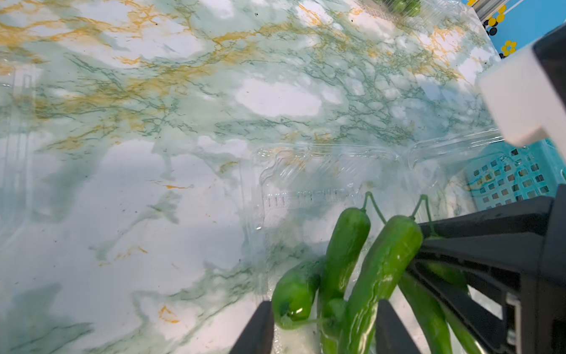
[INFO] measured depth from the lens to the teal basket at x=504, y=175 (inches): 11.1
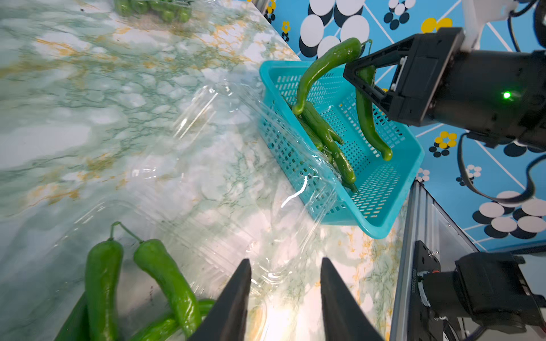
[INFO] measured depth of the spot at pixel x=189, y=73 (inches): 12.7
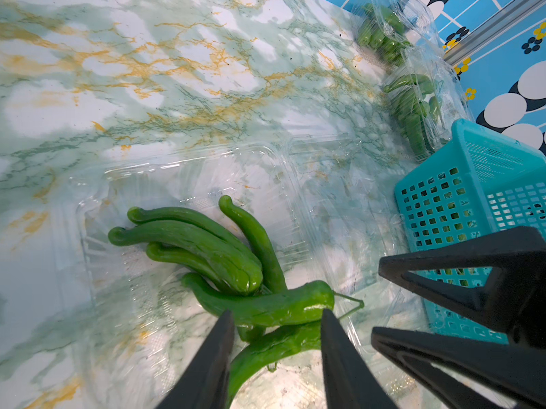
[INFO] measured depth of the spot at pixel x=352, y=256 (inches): 10.3
